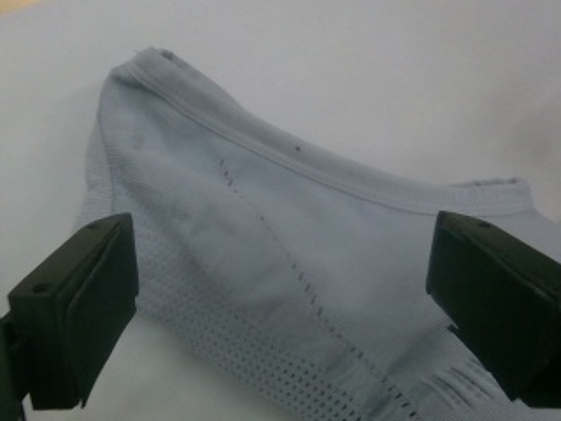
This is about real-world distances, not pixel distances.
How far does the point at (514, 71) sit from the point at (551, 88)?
about 3.1 cm
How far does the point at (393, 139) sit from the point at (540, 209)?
about 10.4 cm
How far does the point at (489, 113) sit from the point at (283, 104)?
about 15.2 cm
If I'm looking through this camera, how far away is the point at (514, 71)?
about 30.6 cm
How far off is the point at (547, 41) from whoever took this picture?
about 33.3 cm
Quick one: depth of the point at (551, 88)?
about 30.9 cm
